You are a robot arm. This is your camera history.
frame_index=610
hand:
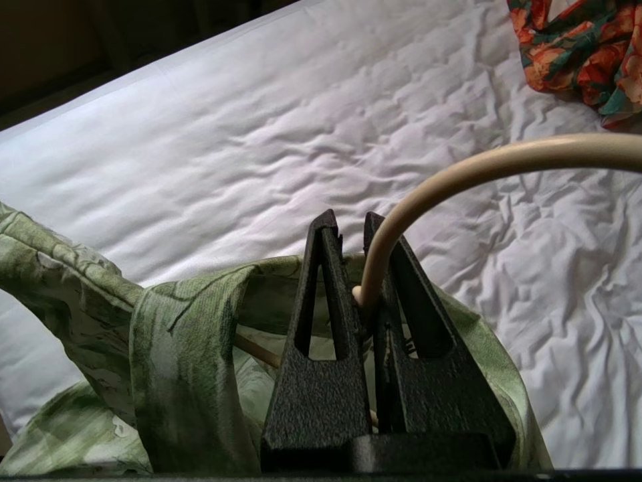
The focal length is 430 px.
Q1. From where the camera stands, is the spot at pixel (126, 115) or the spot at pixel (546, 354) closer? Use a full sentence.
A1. Of the spot at pixel (126, 115) and the spot at pixel (546, 354), the lower depth value goes to the spot at pixel (546, 354).

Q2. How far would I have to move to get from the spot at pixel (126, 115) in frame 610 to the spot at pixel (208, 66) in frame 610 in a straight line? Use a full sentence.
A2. The distance of the spot at pixel (126, 115) in frame 610 from the spot at pixel (208, 66) in frame 610 is about 15.6 centimetres.

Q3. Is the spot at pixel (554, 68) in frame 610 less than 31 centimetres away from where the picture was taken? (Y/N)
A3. N

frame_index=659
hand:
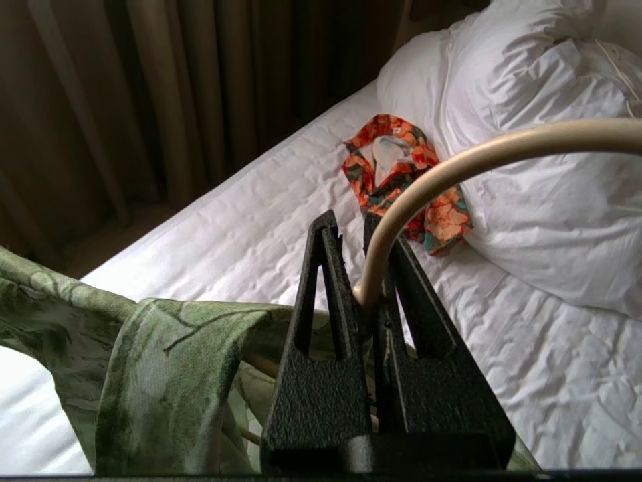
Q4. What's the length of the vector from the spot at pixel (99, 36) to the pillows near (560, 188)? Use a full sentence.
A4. Measured in 3D, the distance from the spot at pixel (99, 36) to the pillows near (560, 188) is 159.0 centimetres.

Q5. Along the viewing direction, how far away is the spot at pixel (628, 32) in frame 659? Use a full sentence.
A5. The spot at pixel (628, 32) in frame 659 is at a depth of 114.4 centimetres.

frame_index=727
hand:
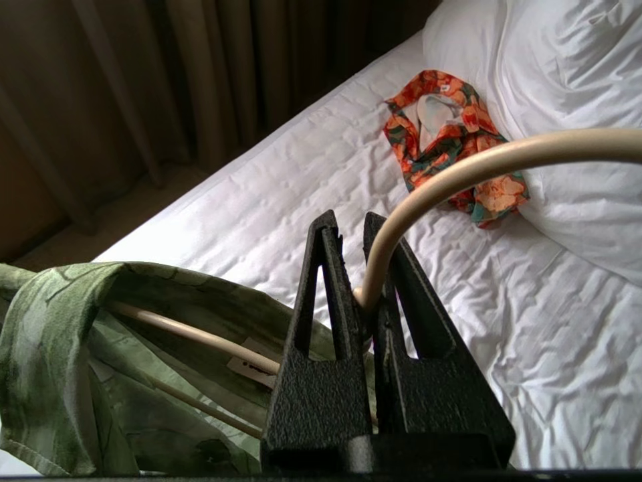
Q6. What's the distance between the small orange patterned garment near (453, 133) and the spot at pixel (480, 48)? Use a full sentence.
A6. Measured point to point, the small orange patterned garment near (453, 133) and the spot at pixel (480, 48) are 27.4 centimetres apart.

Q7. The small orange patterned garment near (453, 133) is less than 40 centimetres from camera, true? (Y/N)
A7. N

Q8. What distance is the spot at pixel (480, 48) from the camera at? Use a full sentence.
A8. The picture puts the spot at pixel (480, 48) at a depth of 102.4 centimetres.

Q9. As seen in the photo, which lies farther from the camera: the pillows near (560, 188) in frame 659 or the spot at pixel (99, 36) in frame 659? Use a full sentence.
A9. Seen from the camera, of the pillows near (560, 188) in frame 659 and the spot at pixel (99, 36) in frame 659 the further one is the spot at pixel (99, 36) in frame 659.

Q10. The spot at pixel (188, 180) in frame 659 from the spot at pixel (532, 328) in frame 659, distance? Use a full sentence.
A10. A straight line from the spot at pixel (188, 180) in frame 659 to the spot at pixel (532, 328) in frame 659 would be 147.9 centimetres long.

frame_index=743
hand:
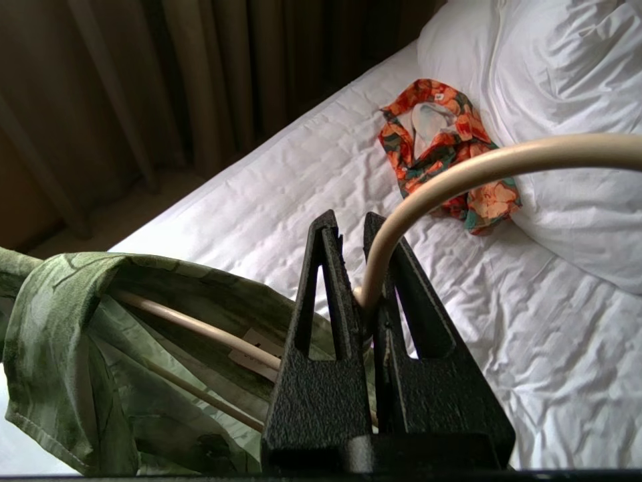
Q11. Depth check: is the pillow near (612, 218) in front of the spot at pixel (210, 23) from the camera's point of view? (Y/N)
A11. Y

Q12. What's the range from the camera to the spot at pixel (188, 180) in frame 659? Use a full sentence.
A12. From the look of it, the spot at pixel (188, 180) in frame 659 is 187.2 centimetres from the camera.

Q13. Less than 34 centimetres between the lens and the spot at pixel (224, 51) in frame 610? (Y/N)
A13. N

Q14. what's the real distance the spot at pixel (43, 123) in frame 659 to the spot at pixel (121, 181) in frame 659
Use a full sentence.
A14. The actual distance between the spot at pixel (43, 123) in frame 659 and the spot at pixel (121, 181) in frame 659 is close to 40.0 centimetres.

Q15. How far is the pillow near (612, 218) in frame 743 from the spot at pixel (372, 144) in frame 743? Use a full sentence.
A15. In the real scene, the pillow near (612, 218) in frame 743 and the spot at pixel (372, 144) in frame 743 are separated by 54.7 centimetres, point to point.

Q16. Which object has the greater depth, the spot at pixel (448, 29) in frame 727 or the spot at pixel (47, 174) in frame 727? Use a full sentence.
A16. In terms of distance to the camera, between the spot at pixel (448, 29) in frame 727 and the spot at pixel (47, 174) in frame 727 the larger belongs to the spot at pixel (47, 174) in frame 727.

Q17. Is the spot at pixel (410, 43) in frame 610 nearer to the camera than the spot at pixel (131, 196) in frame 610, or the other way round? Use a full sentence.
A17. For the spot at pixel (131, 196) in frame 610 versus the spot at pixel (410, 43) in frame 610, closer to the camera is the spot at pixel (131, 196) in frame 610.

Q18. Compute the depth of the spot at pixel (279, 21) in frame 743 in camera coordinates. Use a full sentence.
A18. The distance from the camera to the spot at pixel (279, 21) in frame 743 is 165.1 centimetres.

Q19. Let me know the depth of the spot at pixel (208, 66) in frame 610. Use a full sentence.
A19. The distance from the camera to the spot at pixel (208, 66) in frame 610 comes out to 71.0 centimetres.

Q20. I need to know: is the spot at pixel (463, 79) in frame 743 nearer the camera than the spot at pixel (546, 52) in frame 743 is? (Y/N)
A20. N

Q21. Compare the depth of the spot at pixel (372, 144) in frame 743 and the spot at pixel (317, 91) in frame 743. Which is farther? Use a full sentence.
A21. Comparing how far the spot at pixel (372, 144) in frame 743 and the spot at pixel (317, 91) in frame 743 are from the camera, the farther is the spot at pixel (317, 91) in frame 743.

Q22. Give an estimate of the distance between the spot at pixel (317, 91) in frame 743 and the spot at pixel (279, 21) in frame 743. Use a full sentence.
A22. A straight line from the spot at pixel (317, 91) in frame 743 to the spot at pixel (279, 21) in frame 743 would be 45.5 centimetres long.

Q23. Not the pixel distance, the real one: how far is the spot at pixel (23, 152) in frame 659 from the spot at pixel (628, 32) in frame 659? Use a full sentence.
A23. The direct distance between the spot at pixel (23, 152) in frame 659 and the spot at pixel (628, 32) in frame 659 works out to 203.6 centimetres.

